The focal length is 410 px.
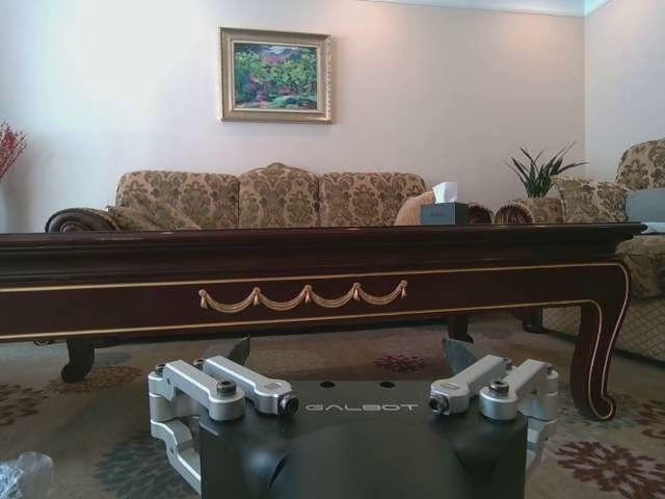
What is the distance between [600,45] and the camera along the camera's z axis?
10.624ft

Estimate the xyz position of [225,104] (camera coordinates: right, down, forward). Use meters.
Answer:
(-0.720, -1.049, 2.881)

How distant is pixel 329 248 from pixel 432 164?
2.514 metres

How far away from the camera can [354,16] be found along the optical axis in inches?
119.52

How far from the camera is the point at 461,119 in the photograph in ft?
10.461

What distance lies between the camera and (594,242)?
1.006 meters

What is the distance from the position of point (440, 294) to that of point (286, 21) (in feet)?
9.003

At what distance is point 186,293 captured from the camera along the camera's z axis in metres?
0.834

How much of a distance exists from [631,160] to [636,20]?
1635 mm

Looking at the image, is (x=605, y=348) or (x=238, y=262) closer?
(x=238, y=262)

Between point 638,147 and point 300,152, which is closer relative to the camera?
point 638,147

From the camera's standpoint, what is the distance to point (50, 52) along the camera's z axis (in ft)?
8.800

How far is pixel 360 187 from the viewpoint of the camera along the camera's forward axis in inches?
107.86

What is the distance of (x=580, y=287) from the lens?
100.7 cm

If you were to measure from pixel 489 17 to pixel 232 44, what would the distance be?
2.048m

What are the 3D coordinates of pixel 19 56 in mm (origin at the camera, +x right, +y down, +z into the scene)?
(-2021, -1283, 2650)

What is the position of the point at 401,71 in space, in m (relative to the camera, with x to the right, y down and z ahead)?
(0.568, -1.387, 3.103)

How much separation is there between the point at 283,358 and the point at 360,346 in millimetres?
361

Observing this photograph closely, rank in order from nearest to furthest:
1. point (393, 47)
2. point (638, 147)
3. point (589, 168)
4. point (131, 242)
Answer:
point (131, 242) → point (638, 147) → point (393, 47) → point (589, 168)

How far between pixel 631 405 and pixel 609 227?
1.717 ft

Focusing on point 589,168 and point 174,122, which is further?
point 589,168

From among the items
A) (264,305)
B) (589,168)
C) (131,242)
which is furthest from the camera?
(589,168)

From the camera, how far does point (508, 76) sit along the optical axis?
325.6 cm
